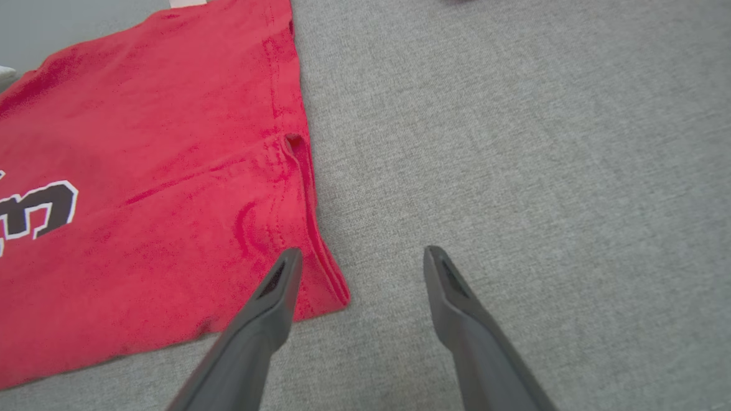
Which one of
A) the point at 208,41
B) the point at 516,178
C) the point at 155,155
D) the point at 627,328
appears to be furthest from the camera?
the point at 208,41

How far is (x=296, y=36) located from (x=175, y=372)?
179mm

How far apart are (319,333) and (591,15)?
0.186 metres

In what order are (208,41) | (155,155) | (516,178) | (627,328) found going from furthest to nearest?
(208,41)
(155,155)
(516,178)
(627,328)

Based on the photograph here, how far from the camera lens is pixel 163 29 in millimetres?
200

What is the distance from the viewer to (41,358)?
0.409ft

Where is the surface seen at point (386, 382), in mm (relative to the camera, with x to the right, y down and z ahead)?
(7, 59, 101)

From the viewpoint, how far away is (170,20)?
0.200 m

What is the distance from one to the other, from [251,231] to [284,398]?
6.3 cm

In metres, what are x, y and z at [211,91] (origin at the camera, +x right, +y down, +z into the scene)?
(-0.087, -0.064, 0.170)

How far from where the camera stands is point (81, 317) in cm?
12.5

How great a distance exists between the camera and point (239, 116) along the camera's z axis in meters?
0.157

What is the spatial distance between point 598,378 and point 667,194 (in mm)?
70

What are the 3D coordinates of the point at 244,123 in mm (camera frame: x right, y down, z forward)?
(-62, -42, 154)

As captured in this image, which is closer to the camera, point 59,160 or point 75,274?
point 75,274

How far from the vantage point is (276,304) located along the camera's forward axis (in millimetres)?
79

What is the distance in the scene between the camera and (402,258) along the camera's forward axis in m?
0.114

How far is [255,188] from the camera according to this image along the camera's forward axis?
132 millimetres

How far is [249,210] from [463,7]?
0.148 m

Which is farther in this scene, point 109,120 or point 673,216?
point 109,120

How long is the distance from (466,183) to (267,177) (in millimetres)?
84

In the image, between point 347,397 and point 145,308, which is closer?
point 347,397

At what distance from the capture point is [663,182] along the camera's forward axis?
0.111 meters
